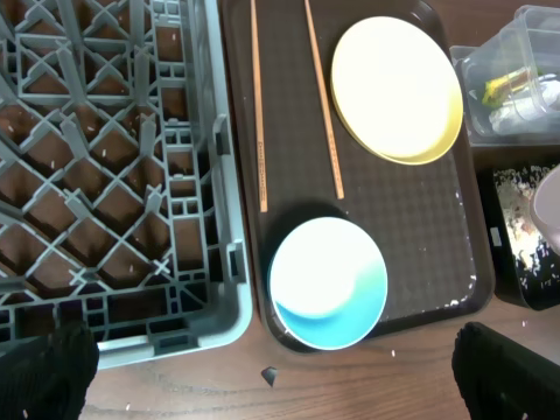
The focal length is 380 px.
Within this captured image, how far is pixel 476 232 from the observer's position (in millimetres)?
474

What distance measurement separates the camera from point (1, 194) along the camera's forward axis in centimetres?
30.1

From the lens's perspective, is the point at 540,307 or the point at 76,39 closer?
the point at 76,39

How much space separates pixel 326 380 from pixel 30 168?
337 mm

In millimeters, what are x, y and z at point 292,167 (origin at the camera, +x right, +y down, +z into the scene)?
(12, -45, 405)

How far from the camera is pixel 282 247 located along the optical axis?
344 mm

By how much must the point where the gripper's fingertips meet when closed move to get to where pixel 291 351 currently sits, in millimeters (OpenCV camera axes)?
(14, 106, 279)

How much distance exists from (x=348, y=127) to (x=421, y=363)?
0.910ft

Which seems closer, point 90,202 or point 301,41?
point 90,202

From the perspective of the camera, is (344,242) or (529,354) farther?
(344,242)

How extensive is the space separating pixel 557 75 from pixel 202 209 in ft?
1.894

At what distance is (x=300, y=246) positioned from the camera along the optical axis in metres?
0.377

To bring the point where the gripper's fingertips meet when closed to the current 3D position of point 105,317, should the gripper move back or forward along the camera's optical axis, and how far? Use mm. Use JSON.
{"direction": "forward", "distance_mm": 213}

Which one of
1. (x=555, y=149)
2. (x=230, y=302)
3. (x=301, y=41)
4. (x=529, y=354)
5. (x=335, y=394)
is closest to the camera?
(x=529, y=354)

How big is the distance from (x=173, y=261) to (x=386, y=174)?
0.262m

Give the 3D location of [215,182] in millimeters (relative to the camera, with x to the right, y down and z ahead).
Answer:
(-53, -22, 305)

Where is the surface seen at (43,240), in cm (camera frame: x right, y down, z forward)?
(-19.3, 2.5, 30.2)

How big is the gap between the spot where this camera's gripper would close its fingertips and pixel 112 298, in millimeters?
264

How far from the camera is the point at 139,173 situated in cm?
34.2

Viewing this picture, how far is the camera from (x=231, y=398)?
13.76 inches

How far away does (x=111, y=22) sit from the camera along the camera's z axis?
0.348m

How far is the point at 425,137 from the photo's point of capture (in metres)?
0.473

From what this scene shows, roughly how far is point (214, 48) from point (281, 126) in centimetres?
13.3

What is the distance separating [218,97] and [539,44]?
1.615 feet

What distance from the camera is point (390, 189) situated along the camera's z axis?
1.460 feet

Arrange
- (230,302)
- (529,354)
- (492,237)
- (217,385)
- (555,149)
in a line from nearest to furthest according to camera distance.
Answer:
(529,354) < (230,302) < (217,385) < (492,237) < (555,149)

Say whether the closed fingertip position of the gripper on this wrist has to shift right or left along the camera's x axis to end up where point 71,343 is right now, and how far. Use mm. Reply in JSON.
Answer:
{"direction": "left", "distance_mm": 46}
